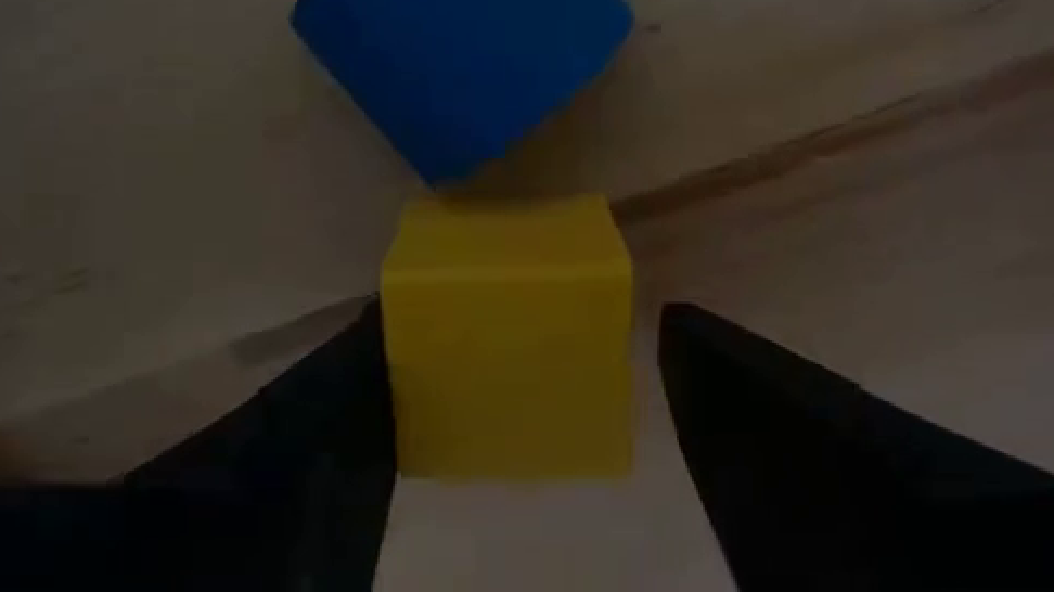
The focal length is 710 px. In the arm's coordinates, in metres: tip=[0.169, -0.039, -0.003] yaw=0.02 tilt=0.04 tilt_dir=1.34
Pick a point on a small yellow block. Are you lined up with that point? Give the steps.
Small yellow block: pixel (504, 332)
Spot straight below the gripper: (540, 331)
Offset right in the picture ≈ -0.008 m
Offset up in the picture ≈ 0.015 m
Picture right, in the arm's axes = (cos(yaw), sin(yaw)) = (cos(0.02), sin(0.02)) = (1.000, 0.020)
Picture up, in the arm's axes = (-sin(yaw), cos(yaw)) = (-0.020, 1.000)
Move = offset right × picture right + offset up × picture up = -0.008 × (1.000, 0.020) + 0.015 × (-0.020, 1.000) = (-0.008, 0.015) m
Goal = tip + move = (0.169, -0.039) + (-0.008, 0.015) = (0.161, -0.024) m
Distance to move = √((-0.008)² + 0.015²) = 0.017 m
Lined up (within 0.02 m)? 0.017 < 0.02, so yes
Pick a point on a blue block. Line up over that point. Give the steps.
Blue block: pixel (460, 5)
Spot straight below the gripper: (540, 331)
Offset right in the picture ≈ -0.012 m
Offset up in the picture ≈ 0.049 m
Picture right, in the arm's axes = (cos(yaw), sin(yaw)) = (cos(0.02), sin(0.02)) = (1.000, 0.020)
Picture up, in the arm's axes = (-sin(yaw), cos(yaw)) = (-0.020, 1.000)
Move = offset right × picture right + offset up × picture up = -0.012 × (1.000, 0.020) + 0.049 × (-0.020, 1.000) = (-0.013, 0.049) m
Goal = tip + move = (0.169, -0.039) + (-0.013, 0.049) = (0.156, 0.010) m
Distance to move = √((-0.013)² + 0.049²) = 0.051 m
Lined up before the move (within 0.02 m)? 0.051 ≥ 0.02, so no
